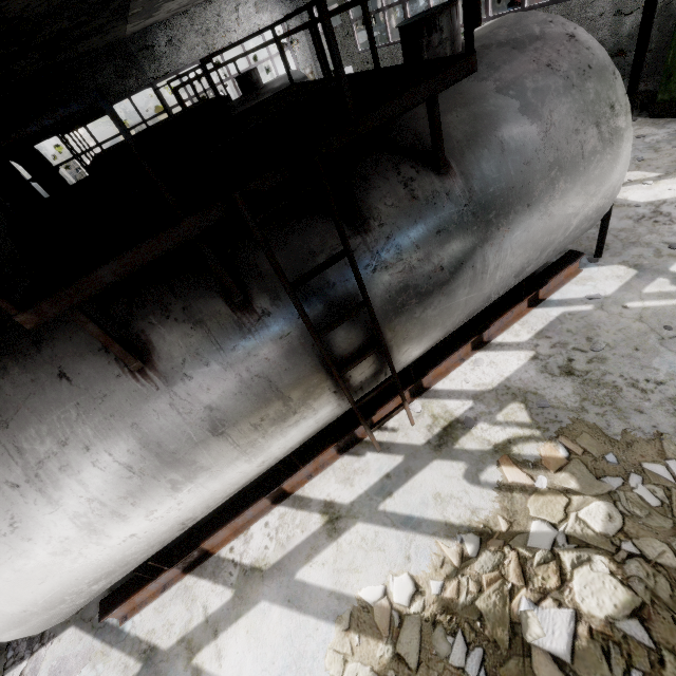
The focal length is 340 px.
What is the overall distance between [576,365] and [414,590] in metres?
3.67

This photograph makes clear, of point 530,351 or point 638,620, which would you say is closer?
point 638,620

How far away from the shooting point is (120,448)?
299 centimetres

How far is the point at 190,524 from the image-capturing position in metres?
4.06

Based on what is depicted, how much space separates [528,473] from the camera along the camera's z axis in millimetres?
4098

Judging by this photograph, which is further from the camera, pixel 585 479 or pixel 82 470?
pixel 585 479

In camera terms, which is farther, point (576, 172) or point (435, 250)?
point (576, 172)

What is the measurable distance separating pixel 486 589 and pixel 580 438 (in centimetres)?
216

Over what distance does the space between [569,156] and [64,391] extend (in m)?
5.77

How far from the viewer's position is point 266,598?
416cm

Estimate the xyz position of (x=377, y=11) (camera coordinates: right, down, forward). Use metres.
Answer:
(1.69, -13.91, 14.38)

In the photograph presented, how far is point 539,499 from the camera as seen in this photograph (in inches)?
152

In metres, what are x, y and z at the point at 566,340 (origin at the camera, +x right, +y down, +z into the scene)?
(3.49, 0.04, 5.16)

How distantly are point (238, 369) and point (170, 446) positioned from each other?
3.10 feet

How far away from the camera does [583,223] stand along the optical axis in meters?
4.75

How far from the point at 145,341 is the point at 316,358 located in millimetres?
1570

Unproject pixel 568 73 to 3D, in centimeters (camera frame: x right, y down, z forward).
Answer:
(265, -304, 388)

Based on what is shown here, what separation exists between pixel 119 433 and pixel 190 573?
9.73ft

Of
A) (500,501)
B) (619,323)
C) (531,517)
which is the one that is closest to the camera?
(531,517)

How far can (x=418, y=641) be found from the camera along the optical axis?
3297 millimetres

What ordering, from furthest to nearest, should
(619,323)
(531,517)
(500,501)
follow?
(619,323) → (500,501) → (531,517)

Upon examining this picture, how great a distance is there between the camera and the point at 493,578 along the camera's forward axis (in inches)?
130

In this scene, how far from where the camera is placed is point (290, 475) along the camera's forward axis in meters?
4.73
